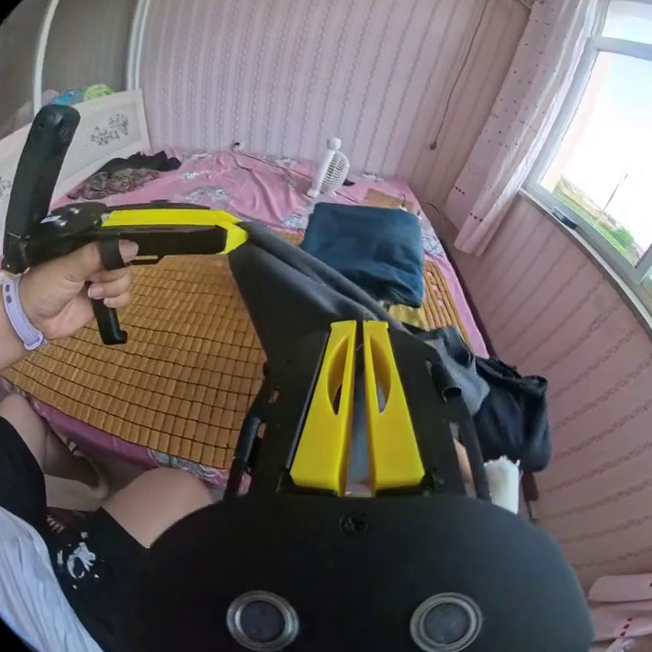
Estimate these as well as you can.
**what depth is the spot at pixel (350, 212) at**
Approximately 0.68 m.

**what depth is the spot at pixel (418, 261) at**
Approximately 0.61 m.

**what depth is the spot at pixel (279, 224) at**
Approximately 1.13 m.

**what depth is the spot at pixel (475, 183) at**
Approximately 1.68 m.

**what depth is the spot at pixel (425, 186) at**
Approximately 2.04 m.

